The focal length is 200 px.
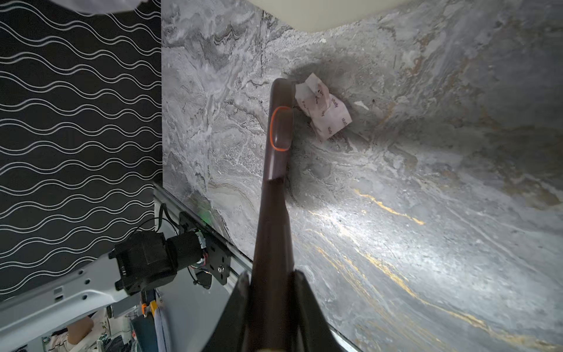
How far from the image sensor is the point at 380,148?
0.186 metres

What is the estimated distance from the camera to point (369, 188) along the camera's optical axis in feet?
0.642

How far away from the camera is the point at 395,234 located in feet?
0.604

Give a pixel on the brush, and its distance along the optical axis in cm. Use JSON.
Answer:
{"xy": [279, 130], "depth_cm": 16.6}

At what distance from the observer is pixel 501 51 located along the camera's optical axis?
0.132 metres

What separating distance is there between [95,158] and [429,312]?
0.689 m

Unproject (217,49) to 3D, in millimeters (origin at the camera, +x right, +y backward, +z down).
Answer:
(-93, -341, -197)

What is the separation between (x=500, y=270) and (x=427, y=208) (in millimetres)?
55

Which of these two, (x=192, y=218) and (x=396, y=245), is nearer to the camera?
(x=396, y=245)

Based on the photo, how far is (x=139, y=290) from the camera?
323 mm

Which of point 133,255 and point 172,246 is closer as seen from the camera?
point 133,255

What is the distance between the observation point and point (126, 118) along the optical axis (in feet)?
1.749

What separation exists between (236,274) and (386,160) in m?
0.309

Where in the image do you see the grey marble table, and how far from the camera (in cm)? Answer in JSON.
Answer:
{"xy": [427, 213], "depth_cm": 16.7}

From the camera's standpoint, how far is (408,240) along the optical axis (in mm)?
178

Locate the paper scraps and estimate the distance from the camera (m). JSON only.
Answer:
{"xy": [324, 109], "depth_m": 0.220}

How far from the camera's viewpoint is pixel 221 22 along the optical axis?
32.8cm

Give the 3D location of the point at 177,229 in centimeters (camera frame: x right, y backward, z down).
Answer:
(-24.5, -52.0, 14.2)

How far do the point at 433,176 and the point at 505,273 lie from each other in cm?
7.5

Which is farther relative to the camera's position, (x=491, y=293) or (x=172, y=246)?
(x=172, y=246)
